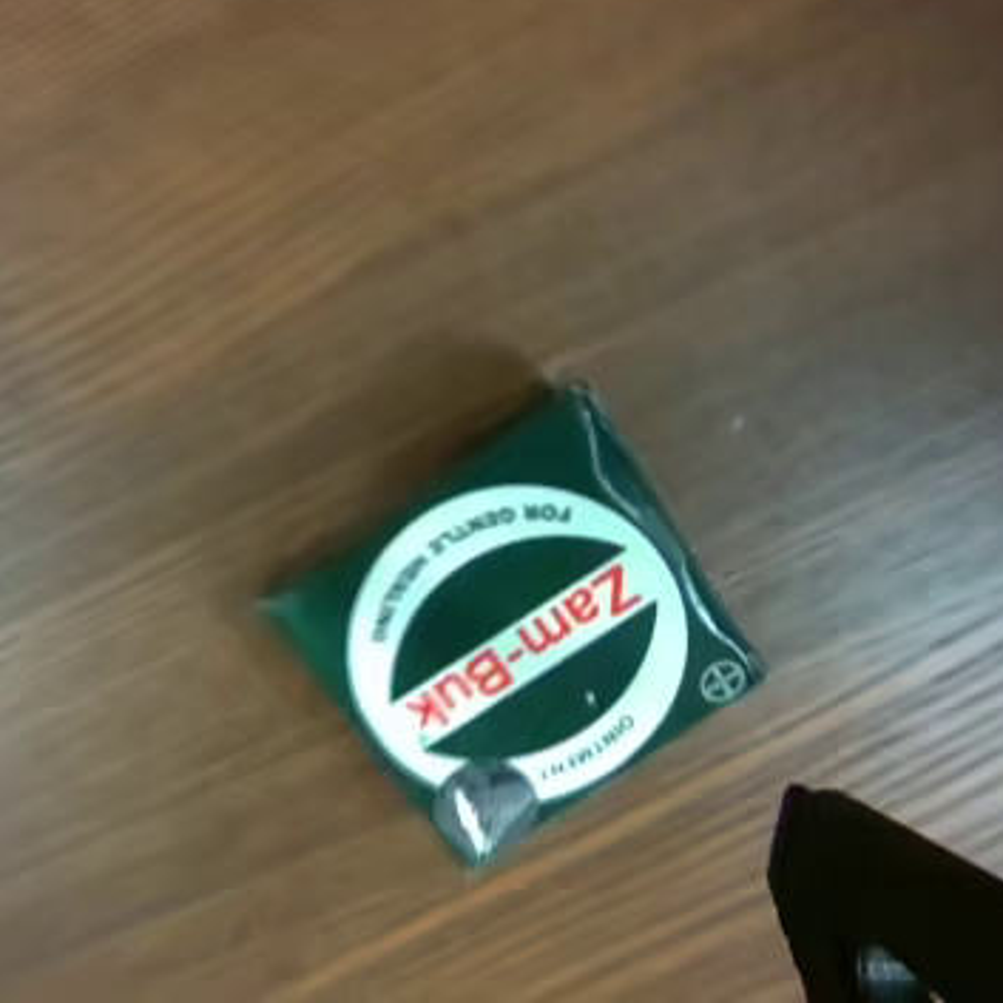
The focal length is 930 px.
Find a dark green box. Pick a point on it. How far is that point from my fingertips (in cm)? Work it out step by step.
Where the fingertips would meet: pixel (373, 827), depth ≈ 9.5 cm
Dark green box: pixel (518, 643), depth ≈ 15.4 cm
Forward = object depth - fingertip depth = 15.4 - 9.5 = 5.9 cm
Right of the fingertips ≈ 2.4 cm
Down from the fingertips ≈ -0.9 cm
Total distance = √(forward² + right² + down²) = √(5.9² + 2.4² + (-0.9)²) = 6.4 cm
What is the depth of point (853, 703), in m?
0.19
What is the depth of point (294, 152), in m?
0.17
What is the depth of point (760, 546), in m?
0.18
